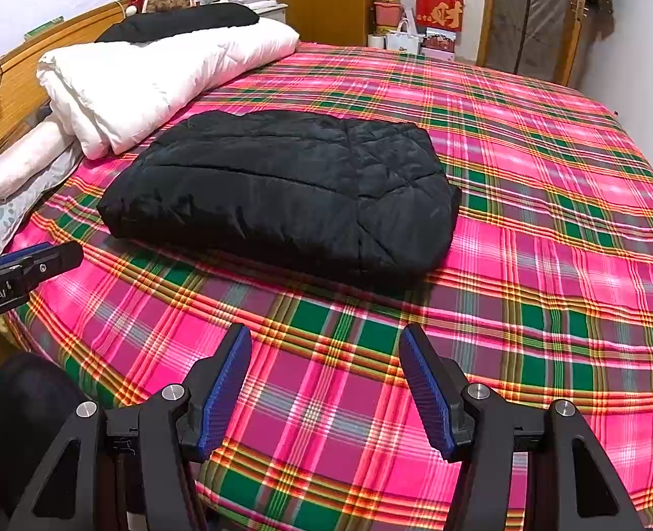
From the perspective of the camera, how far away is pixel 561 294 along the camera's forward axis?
0.341 metres

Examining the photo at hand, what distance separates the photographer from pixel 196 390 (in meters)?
0.081

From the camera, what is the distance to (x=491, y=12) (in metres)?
1.718

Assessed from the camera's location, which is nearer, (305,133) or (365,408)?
(365,408)

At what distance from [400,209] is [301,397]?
222 mm

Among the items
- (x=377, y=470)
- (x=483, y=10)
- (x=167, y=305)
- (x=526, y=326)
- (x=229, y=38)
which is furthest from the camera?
(x=483, y=10)

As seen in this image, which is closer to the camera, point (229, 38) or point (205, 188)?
point (205, 188)

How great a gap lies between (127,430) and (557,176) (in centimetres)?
73.1

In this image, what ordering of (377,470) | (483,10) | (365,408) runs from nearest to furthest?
(377,470), (365,408), (483,10)

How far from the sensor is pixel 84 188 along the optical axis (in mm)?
540

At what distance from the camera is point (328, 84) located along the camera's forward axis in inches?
31.69

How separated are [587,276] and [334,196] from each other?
402mm

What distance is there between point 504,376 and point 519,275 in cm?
15.1

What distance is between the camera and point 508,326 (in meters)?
0.320

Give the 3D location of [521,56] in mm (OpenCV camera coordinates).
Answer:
(1904, -1985, 2056)

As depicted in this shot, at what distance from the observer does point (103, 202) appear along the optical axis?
0.383m

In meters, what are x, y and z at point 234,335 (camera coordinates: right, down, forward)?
(-0.034, 0.026, 0.109)

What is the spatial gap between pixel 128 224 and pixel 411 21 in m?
2.655

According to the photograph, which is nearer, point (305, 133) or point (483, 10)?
point (305, 133)

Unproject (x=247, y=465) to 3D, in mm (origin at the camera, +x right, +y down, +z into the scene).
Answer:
(-75, 192, 247)

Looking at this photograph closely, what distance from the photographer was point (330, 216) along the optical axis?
1.054ft

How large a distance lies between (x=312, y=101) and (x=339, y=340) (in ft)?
2.091

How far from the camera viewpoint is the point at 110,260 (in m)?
0.403
